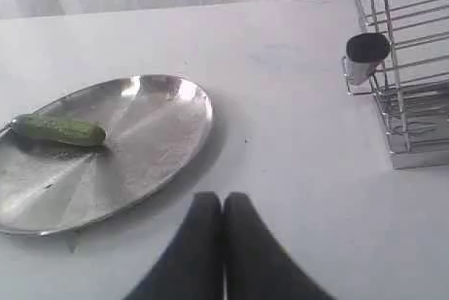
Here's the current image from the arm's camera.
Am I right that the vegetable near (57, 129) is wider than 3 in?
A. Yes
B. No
B
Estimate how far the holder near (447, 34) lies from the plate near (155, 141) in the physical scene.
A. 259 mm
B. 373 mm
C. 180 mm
B
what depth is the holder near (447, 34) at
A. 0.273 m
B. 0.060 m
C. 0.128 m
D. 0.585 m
D
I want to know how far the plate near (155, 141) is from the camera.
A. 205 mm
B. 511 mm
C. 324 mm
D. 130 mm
B
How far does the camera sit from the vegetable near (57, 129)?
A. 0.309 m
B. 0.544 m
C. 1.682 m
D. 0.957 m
B
